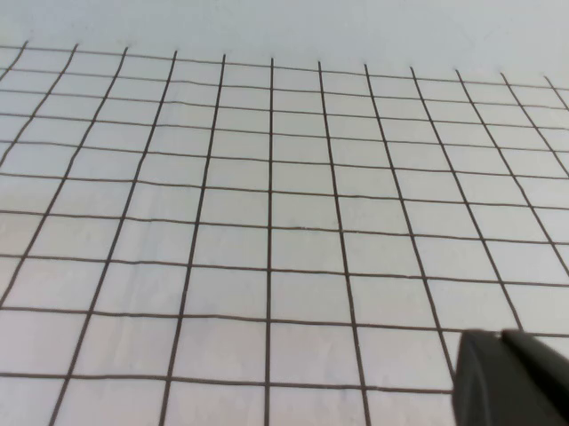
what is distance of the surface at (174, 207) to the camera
0.348 m.
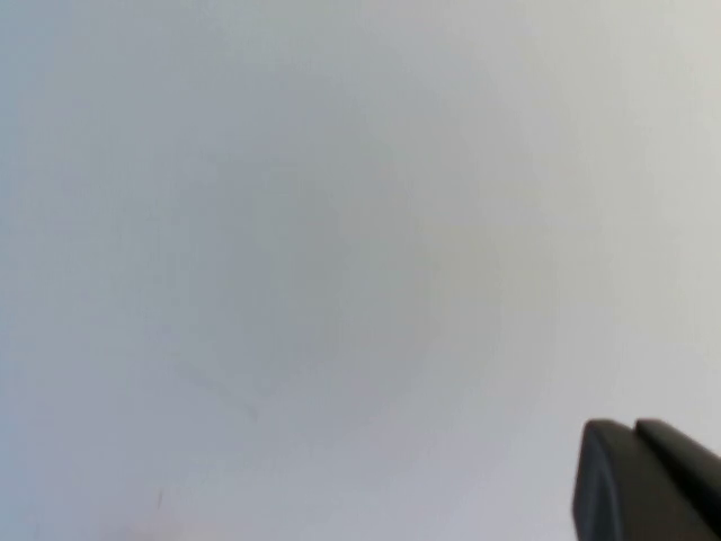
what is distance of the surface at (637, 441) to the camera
0.103 m.
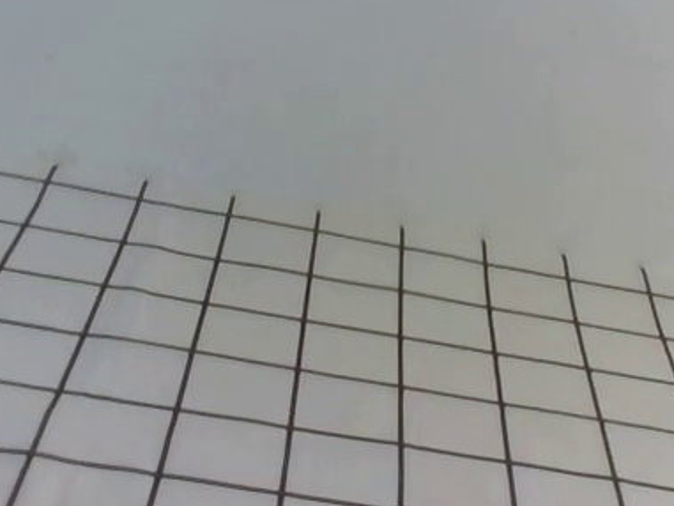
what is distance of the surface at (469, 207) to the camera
0.559 m.
